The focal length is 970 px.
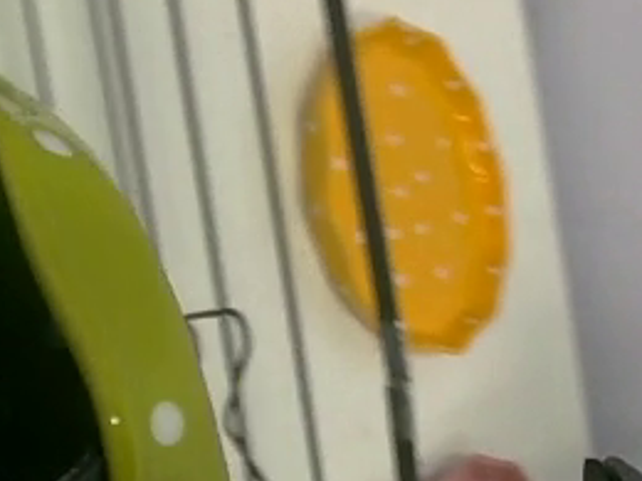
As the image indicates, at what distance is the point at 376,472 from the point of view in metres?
0.520

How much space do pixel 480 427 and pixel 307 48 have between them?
262 mm

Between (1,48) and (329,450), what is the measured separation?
0.809 feet

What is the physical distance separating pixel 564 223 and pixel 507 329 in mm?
162

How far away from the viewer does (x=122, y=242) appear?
0.466ft

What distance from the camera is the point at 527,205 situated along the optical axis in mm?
718

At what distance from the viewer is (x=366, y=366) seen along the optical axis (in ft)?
1.738

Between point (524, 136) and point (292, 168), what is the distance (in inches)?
11.14

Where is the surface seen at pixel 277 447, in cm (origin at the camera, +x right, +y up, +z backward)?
(-2.1, -10.0, -46.2)

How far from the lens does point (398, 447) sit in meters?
0.352

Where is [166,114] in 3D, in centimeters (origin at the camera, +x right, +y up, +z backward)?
(-6.6, 5.4, -43.6)

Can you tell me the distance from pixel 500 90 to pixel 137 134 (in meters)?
0.359

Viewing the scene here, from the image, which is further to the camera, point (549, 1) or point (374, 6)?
point (549, 1)

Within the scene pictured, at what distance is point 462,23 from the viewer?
67.6 centimetres

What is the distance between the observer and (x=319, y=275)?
0.510 metres

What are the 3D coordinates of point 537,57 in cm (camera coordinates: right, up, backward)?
(17.6, 14.7, -79.6)

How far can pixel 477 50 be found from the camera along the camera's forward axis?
2.265ft

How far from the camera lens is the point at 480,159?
2.070 ft

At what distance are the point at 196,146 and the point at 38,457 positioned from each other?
0.320 m
